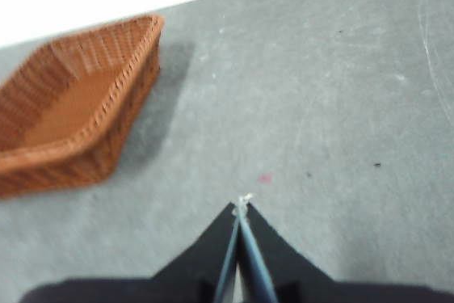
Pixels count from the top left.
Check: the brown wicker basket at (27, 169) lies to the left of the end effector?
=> yes
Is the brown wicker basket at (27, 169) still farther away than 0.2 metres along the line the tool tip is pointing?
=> no
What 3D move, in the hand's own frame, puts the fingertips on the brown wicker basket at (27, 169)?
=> 0.179 metres left; 0.061 metres down; 0.160 metres forward
